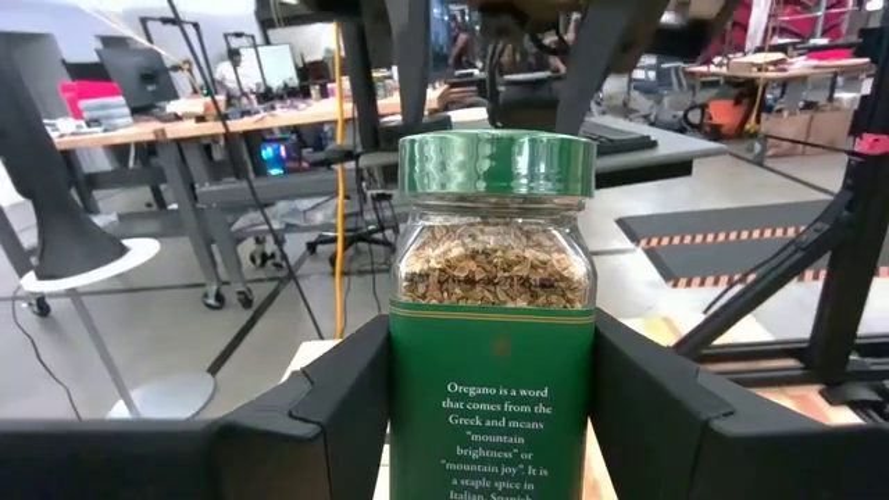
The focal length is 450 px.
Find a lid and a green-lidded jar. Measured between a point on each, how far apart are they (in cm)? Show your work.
Lid: pixel (459, 161), depth ≈ 8.5 cm
Green-lidded jar: pixel (492, 310), depth ≈ 8.5 cm
Gap across the image ≈ 2.9 cm
Depth gap = 8.5 - 8.5 = 0.0 cm
Straight-line distance = √(gap across the image² + depth gap²) = √(2.9² + 0.0²) = 2.9 cm
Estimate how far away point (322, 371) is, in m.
0.073
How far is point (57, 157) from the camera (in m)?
1.393
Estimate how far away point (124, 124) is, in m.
2.334
